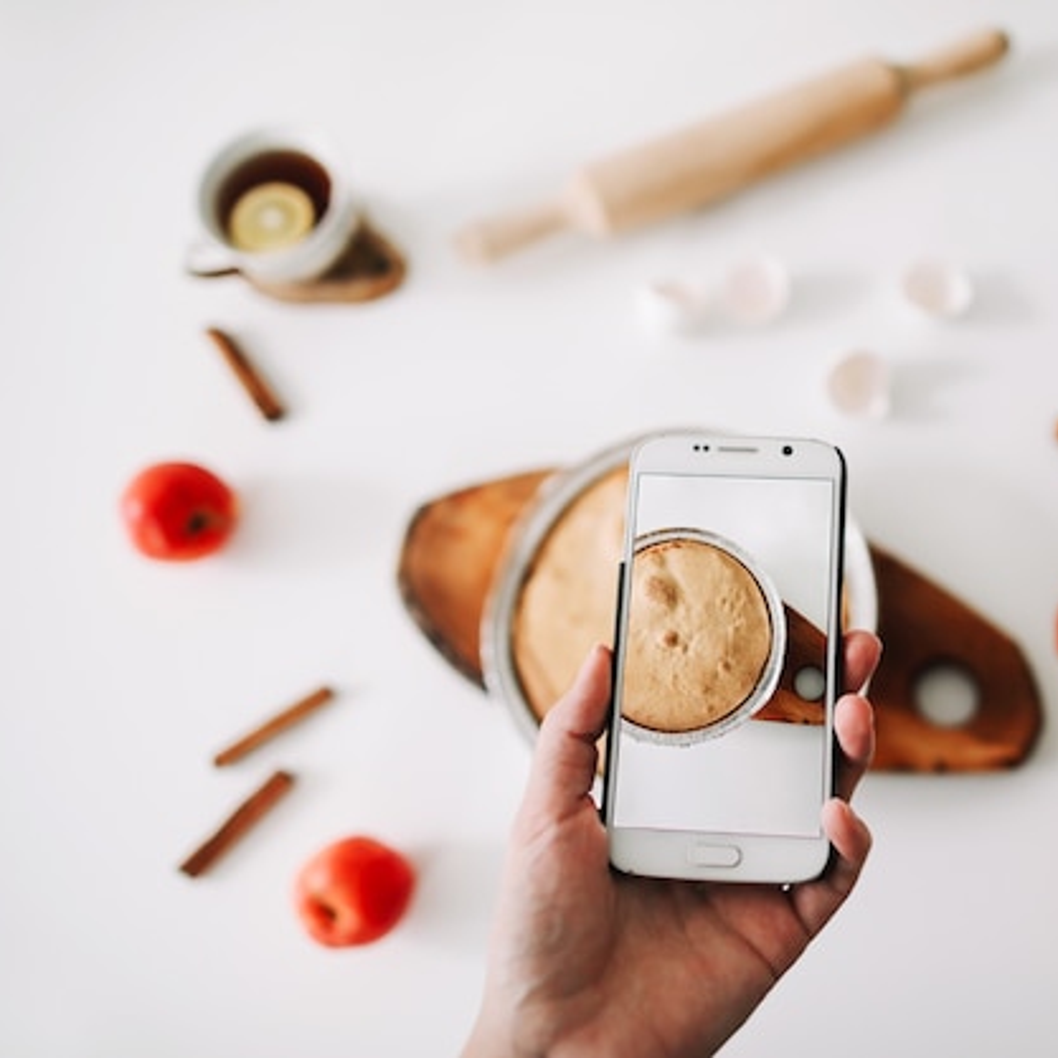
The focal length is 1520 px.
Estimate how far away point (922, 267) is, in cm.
92.3
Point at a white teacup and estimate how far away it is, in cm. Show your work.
Pixel: (303, 183)
Endpoints: (186, 267), (338, 163)
Apparent size = sqrt((338 - 186)^2 + (267 - 163)^2) = 184 px
Physical size ≈ 10.9 cm
Depth = focal length * physical size / apparent size = 1520 * 10.9 / 184 = 90.0 cm
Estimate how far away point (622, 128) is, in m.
0.960
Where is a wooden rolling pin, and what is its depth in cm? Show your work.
Pixel: (731, 148)
Endpoints: (463, 249), (1005, 41)
Apparent size = sqrt((1005 - 463)^2 + (249 - 41)^2) = 581 px
Physical size ≈ 35.0 cm
Depth = focal length * physical size / apparent size = 1520 * 35.0 / 581 = 91.6 cm
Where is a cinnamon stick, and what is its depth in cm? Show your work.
Pixel: (272, 726)
Endpoints: (214, 764), (333, 691)
Apparent size = sqrt((333 - 214)^2 + (764 - 691)^2) = 140 px
Physical size ≈ 7.9 cm
Depth = focal length * physical size / apparent size = 1520 * 7.9 / 140 = 85.8 cm
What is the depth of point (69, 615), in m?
0.898
